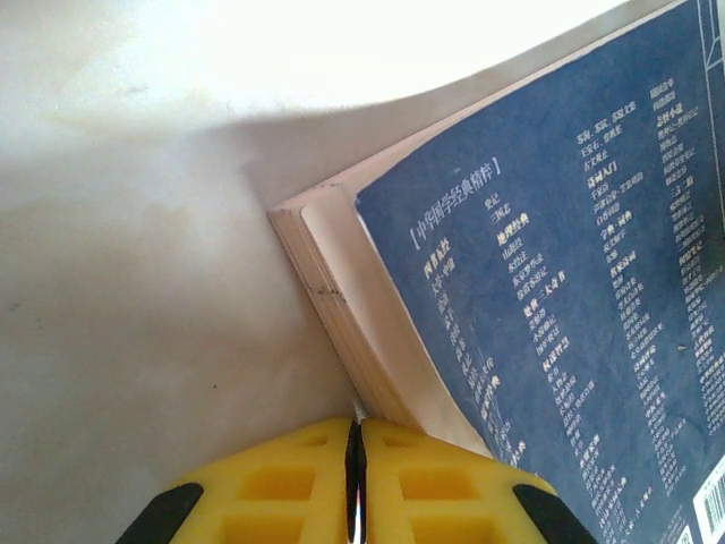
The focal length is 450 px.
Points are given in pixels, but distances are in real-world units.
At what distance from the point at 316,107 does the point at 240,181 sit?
0.019 meters

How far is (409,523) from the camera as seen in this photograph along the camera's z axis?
57 mm

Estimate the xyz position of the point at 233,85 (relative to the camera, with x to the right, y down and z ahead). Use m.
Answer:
(-0.020, -0.031, 0.073)

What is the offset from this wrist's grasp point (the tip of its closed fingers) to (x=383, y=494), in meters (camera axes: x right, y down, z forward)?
(0.003, -0.004, -0.032)

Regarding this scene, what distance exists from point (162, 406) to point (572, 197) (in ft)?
0.303

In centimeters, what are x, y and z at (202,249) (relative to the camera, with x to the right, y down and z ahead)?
(-2.6, -0.4, 7.5)

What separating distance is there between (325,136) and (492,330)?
0.049 meters

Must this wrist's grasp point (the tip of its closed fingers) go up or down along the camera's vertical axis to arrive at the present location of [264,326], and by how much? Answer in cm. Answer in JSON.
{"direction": "up", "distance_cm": 2.5}

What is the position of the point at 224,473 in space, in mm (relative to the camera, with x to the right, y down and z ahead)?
(-20, 30, 67)

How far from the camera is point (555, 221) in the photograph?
0.095m

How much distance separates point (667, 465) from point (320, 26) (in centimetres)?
15.2

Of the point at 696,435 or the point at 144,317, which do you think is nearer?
the point at 144,317

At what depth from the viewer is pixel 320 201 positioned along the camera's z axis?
0.223ft

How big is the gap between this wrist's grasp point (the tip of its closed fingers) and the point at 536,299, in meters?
0.048

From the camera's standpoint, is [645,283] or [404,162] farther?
[645,283]

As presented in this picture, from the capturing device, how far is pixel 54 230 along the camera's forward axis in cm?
6.5

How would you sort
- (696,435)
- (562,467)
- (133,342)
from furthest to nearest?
(696,435), (562,467), (133,342)

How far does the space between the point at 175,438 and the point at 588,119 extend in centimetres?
10.6

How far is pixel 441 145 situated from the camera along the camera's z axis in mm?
77

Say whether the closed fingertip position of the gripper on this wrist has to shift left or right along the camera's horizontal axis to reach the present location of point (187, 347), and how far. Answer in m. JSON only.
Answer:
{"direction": "left", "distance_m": 0.030}

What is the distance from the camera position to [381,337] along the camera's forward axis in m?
0.075

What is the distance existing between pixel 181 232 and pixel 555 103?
0.078 metres

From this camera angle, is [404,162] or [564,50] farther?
[564,50]

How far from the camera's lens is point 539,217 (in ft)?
0.304

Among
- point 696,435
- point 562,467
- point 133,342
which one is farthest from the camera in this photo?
point 696,435

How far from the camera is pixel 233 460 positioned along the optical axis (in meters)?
0.071

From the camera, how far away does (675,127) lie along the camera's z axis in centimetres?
11.3
